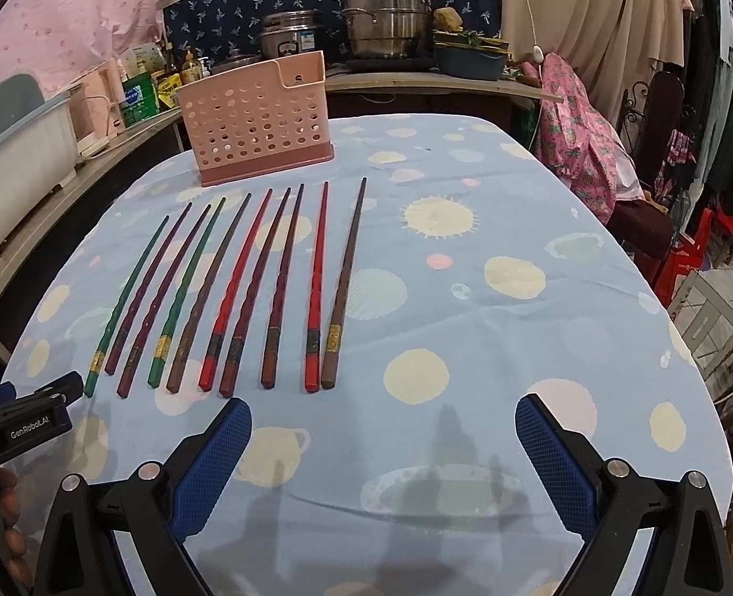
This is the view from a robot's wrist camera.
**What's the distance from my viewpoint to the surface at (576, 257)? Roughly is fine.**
It's roughly 23 centimetres from the lens.

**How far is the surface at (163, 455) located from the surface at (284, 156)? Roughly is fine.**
approx 35 centimetres

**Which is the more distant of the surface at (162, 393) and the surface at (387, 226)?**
The surface at (387, 226) is the more distant one.

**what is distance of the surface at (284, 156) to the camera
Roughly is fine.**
38 centimetres, roughly.

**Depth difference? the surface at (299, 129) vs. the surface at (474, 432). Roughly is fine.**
Close to 22 centimetres.

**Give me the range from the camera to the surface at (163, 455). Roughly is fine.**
Its depth is about 15 centimetres.

